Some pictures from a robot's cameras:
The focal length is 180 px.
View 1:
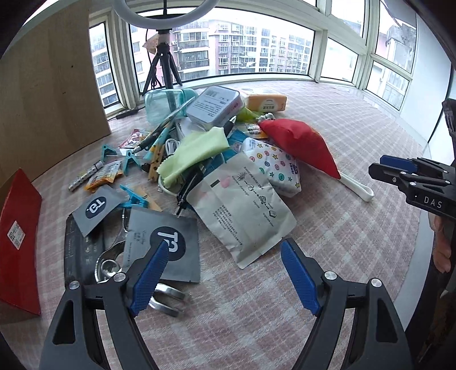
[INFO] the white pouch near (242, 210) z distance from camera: 16.3 cm
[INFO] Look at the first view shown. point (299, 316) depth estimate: 12.5 cm
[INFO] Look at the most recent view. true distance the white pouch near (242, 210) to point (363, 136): 44.1 cm
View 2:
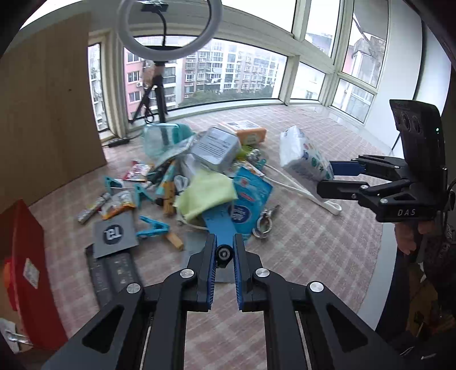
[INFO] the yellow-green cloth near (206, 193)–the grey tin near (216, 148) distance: 8.7 cm
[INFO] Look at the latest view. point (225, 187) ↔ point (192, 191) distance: 5.5 cm
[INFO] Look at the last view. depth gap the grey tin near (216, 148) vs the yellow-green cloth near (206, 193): 4.0 cm
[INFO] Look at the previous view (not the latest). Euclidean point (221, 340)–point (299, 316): 7.6 cm
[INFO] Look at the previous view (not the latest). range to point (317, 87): 64.0 cm
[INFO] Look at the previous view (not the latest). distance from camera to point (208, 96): 23.3 cm
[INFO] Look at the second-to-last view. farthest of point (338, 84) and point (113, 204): Point (338, 84)
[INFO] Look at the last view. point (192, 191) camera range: 26.3 cm
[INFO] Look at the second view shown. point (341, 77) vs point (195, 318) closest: Point (195, 318)
